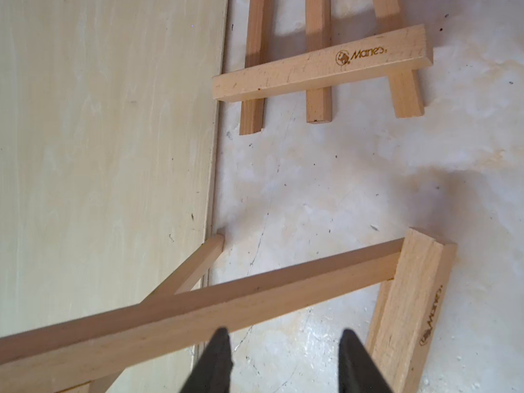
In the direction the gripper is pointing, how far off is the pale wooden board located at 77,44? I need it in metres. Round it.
Still 0.30 m.
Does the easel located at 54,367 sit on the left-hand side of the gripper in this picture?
Yes.
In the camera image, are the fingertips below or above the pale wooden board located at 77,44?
The fingertips appear below the pale wooden board located at 77,44 in the camera image.
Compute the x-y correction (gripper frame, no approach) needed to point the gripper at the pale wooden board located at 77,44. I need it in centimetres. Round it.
It's 22 cm left and 4 cm up in the gripper's frame.
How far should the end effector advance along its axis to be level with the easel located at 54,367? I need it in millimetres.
Approximately 9 mm.
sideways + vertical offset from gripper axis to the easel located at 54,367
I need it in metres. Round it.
The in-plane displacement from the gripper axis to the easel located at 54,367 amounts to 0.08 m left and 0.02 m down.
